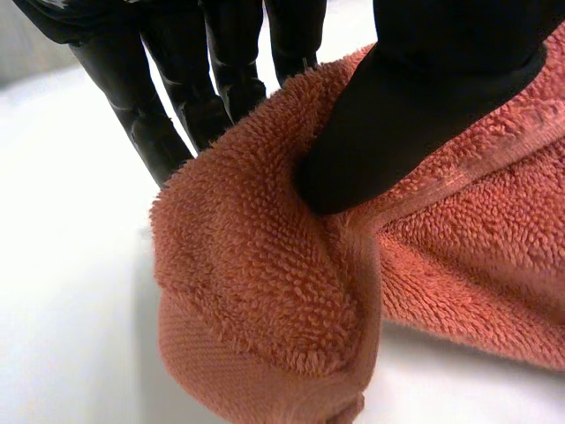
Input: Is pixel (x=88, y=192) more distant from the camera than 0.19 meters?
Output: Yes
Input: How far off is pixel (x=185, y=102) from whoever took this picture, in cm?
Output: The depth is 12.9 centimeters.
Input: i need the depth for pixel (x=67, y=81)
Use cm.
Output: The camera is 55.7 centimeters from pixel (x=67, y=81).
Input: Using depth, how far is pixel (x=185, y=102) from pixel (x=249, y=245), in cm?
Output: Estimated: 6.7 centimeters.
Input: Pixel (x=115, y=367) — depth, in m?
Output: It's about 0.171 meters away.
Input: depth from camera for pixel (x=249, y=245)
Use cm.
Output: Looks like 9.4 centimeters.
